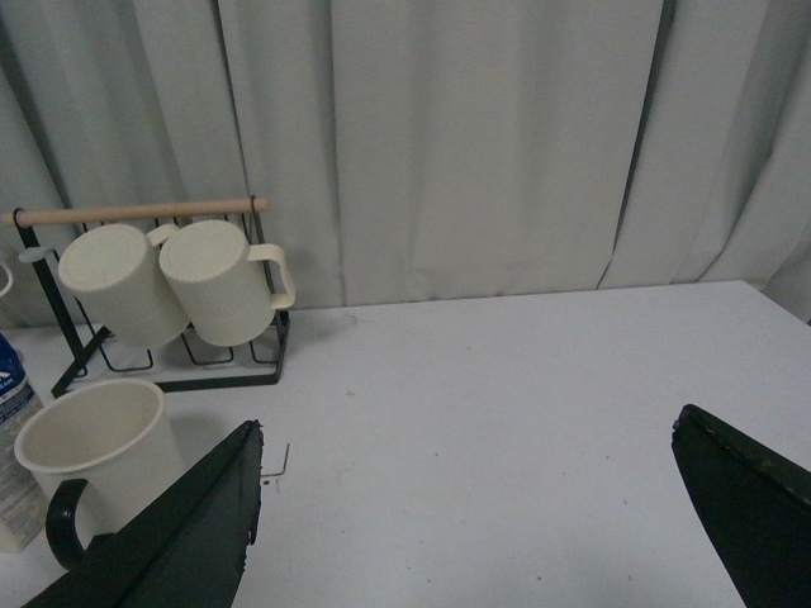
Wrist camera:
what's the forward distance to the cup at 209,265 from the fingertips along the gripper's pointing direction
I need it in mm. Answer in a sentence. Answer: Measured along the approach axis, the fingertips are short of the cup at 209,265 by 312 millimetres.
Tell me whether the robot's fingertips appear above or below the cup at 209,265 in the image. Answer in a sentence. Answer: The robot's fingertips appear below the cup at 209,265 in the image.
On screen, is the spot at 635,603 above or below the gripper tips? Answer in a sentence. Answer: The spot at 635,603 appears below the gripper tips in the frame.
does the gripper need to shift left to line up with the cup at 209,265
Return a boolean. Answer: true
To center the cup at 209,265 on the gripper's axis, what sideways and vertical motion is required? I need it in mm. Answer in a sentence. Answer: The alignment correction needed for the cup at 209,265 in the gripper frame is 175 millimetres to the left and 111 millimetres down.
